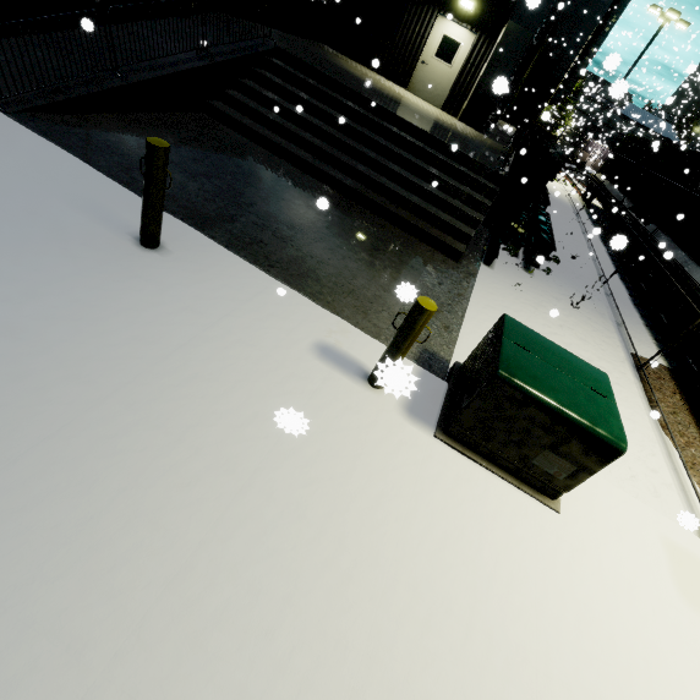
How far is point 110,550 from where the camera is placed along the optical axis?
2385 mm

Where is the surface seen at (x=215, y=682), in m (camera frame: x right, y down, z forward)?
(-0.71, 1.78, 2.14)

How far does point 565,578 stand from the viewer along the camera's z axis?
3.46 meters

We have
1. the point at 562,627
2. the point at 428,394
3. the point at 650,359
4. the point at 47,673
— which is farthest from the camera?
the point at 650,359

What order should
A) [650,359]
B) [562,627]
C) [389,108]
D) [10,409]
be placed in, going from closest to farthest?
[10,409]
[562,627]
[650,359]
[389,108]

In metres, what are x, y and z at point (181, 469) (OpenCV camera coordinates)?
(-1.21, 0.86, 2.88)

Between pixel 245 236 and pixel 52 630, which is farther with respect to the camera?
pixel 245 236

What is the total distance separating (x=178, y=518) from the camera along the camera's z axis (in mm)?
2637

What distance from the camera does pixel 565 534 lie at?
3839mm

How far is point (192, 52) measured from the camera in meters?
8.16

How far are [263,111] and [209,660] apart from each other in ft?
31.8

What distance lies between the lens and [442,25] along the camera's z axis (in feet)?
43.9

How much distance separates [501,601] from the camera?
10.1ft

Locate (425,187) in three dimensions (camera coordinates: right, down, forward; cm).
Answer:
(169, -362, 864)

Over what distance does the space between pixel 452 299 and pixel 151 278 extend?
474 cm

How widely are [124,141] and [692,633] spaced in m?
9.35

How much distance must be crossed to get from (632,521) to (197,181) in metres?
7.49

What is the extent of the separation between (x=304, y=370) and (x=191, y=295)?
1.45 meters

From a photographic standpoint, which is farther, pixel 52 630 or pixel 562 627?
pixel 562 627

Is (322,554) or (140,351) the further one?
(140,351)

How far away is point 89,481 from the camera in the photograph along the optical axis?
8.53 ft

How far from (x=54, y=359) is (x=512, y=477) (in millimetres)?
4291

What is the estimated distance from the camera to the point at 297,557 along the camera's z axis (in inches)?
108
